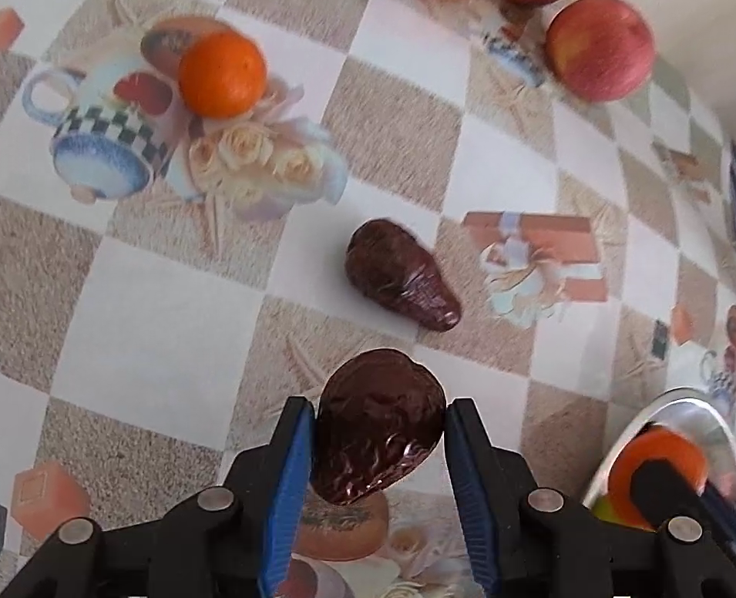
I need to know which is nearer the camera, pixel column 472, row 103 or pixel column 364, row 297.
Pretty sure it's pixel column 364, row 297.
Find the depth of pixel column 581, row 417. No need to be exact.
Roughly 23 cm.
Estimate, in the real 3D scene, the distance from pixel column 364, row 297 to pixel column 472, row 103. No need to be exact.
Looks like 13 cm.
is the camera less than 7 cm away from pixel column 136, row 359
no
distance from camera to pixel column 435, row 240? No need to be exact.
Pixel column 435, row 240 sits about 21 cm away.
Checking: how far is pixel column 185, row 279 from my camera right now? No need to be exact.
I'd estimate 17 cm.
